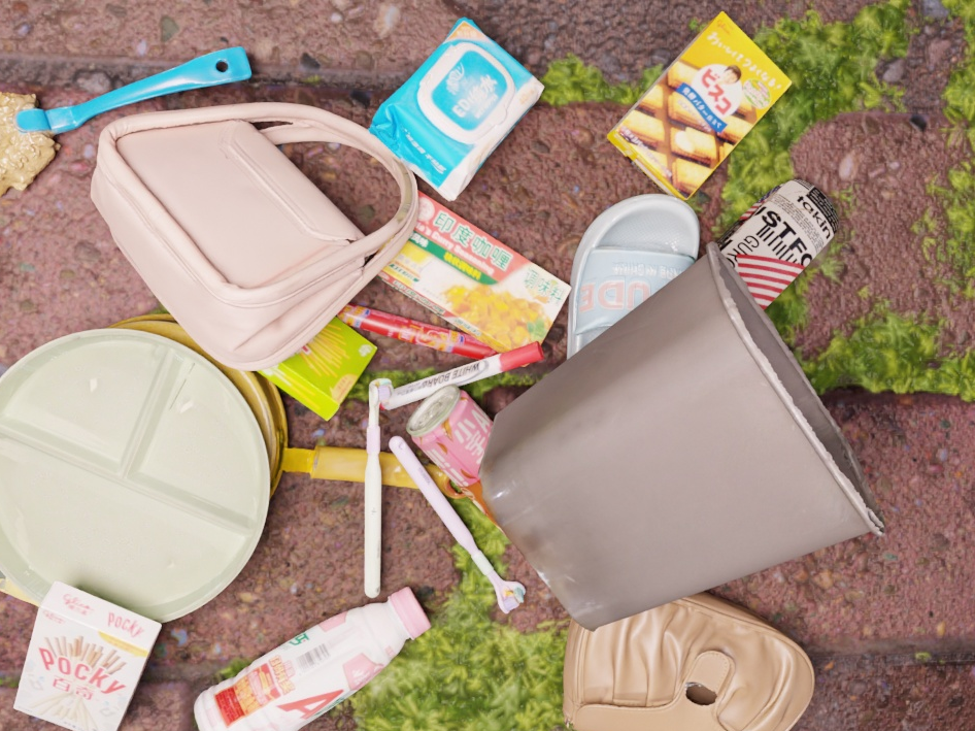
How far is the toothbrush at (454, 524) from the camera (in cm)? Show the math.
Opposite edges: (398, 436), (518, 607)
Physical size parallel to the image plane ≈ 17.5 cm
Size in the image = √((518 − 398)² + (607 − 436)²) = 209 px
Focal length ≈ 950 px
Distance from the camera = focal length × physical size ÷ size in the image = 950 × 17.5 ÷ 209 = 79.5 cm
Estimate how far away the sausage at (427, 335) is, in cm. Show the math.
Opposite edges: (339, 312), (495, 352)
Physical size parallel to the image plane ≈ 13.5 cm
Size in the image = √((495 − 339)² + (352 − 312)²) = 161 px
Distance from the camera = focal length × physical size ÷ size in the image = 950 × 13.5 ÷ 161 = 79.7 cm
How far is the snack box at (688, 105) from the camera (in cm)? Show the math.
Opposite edges: (757, 44), (641, 170)
Physical size parallel to the image plane ≈ 14.7 cm
Size in the image = √((757 − 641)² + (170 − 44)²) = 171 px
Distance from the camera = focal length × physical size ÷ size in the image = 950 × 14.7 ÷ 171 = 81.7 cm
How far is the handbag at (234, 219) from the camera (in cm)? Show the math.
Opposite edges: (90, 196), (418, 196)
Physical size parallel to the image plane ≈ 24.7 cm
Size in the image = 418 − 90 = 328 px
Distance from the camera = focal length × physical size ÷ size in the image = 950 × 24.7 ÷ 328 = 71.5 cm
